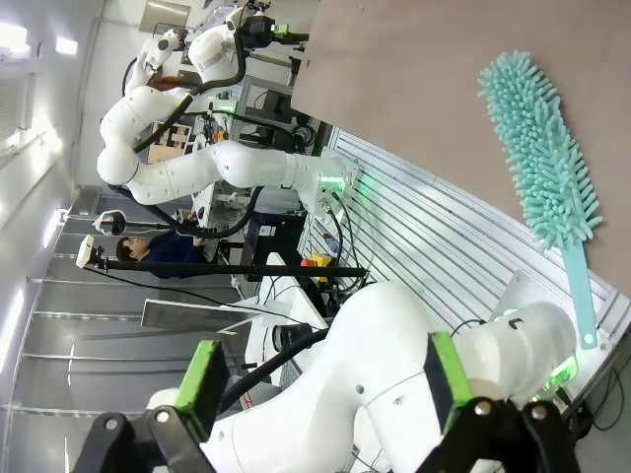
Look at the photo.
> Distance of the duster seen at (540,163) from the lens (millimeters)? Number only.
387
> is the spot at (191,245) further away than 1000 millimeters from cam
Yes.
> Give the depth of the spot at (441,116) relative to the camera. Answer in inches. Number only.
23.4
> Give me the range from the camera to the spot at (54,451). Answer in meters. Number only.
2.309
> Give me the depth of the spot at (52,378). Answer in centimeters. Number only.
287.5
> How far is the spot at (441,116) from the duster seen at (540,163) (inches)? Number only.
9.8
